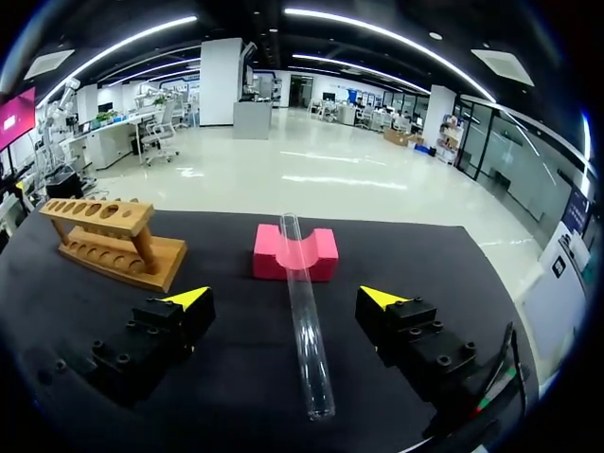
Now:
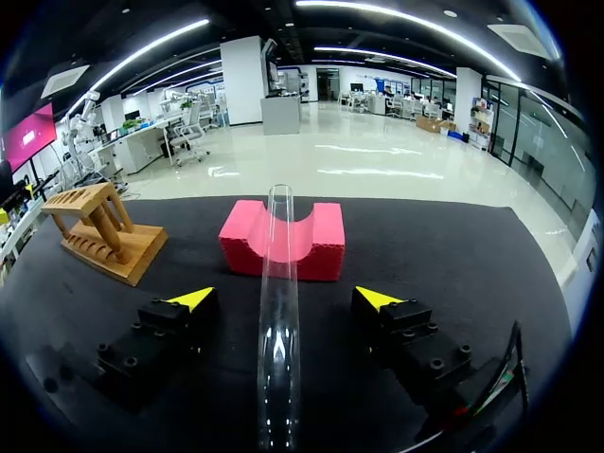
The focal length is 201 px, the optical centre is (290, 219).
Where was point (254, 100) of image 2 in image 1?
[226, 103]
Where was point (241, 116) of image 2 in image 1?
[212, 117]
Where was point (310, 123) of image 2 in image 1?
[278, 129]
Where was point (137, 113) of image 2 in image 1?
[110, 105]
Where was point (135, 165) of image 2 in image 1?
[105, 160]
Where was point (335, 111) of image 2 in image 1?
[304, 118]
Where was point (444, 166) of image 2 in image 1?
[408, 178]
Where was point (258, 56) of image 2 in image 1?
[237, 58]
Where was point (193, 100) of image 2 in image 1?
[167, 98]
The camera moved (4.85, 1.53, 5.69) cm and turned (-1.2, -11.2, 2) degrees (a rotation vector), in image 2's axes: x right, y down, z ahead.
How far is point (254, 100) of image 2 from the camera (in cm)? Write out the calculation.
Match in image 1: (226, 103)
Lens distortion: too large to triangulate
Depth ≈ 416.2 cm
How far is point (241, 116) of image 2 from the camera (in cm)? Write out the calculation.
Match in image 1: (212, 117)
Lens distortion: too large to triangulate
Depth ≈ 439.0 cm
